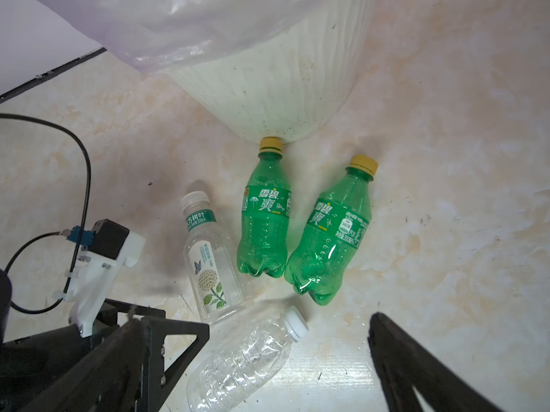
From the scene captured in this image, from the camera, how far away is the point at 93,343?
0.604ft

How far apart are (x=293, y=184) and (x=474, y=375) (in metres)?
0.27

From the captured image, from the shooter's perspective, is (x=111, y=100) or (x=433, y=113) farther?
(x=111, y=100)

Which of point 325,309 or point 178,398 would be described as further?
point 178,398

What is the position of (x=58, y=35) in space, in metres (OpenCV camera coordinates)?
(-0.455, -0.335, 0.434)

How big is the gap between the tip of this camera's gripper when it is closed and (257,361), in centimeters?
25.0

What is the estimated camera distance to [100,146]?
0.41m

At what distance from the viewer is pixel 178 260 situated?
1.153ft

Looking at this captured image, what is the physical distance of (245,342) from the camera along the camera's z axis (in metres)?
0.31

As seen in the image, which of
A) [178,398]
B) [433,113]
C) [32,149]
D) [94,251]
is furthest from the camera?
[32,149]

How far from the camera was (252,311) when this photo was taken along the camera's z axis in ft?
1.05

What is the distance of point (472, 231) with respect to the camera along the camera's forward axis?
27.5cm

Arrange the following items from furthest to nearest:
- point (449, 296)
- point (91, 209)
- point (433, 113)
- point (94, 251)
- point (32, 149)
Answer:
point (32, 149)
point (91, 209)
point (433, 113)
point (449, 296)
point (94, 251)

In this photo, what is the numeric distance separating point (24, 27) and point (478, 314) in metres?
0.85

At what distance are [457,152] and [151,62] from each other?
0.33 meters

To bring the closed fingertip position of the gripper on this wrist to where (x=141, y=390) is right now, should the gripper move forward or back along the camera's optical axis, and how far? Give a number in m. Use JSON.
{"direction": "forward", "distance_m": 0.079}

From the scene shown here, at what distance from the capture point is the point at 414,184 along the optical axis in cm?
29.2

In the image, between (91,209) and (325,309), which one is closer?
(325,309)

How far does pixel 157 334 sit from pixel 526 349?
35.1 cm

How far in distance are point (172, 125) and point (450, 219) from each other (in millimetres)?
414

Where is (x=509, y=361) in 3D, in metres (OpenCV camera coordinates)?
(0.231, 0.143, 0.257)

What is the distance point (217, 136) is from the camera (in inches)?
14.17

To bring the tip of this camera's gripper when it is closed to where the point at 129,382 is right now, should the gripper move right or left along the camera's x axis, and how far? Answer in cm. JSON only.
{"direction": "left", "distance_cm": 4.4}

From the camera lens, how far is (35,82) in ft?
1.63

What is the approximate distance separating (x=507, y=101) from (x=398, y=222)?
17.5 centimetres

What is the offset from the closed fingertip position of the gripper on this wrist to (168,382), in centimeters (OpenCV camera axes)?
(-8.3, 9.5, 10.1)

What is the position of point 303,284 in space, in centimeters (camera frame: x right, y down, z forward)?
(2.9, 7.8, 25.6)
